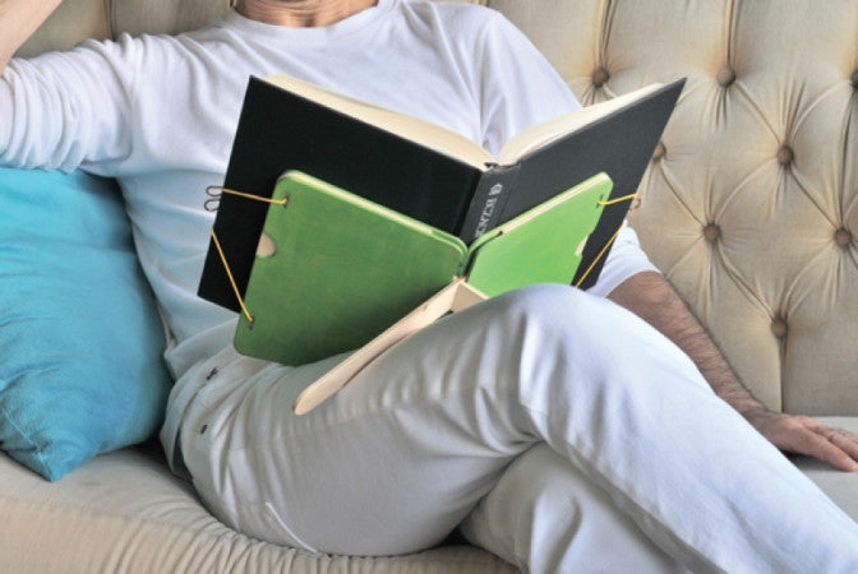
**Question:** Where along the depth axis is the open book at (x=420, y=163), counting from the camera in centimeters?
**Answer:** Somewhere near 122 centimetres.

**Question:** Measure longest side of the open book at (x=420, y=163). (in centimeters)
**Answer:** Roughly 32 centimetres at its longest.

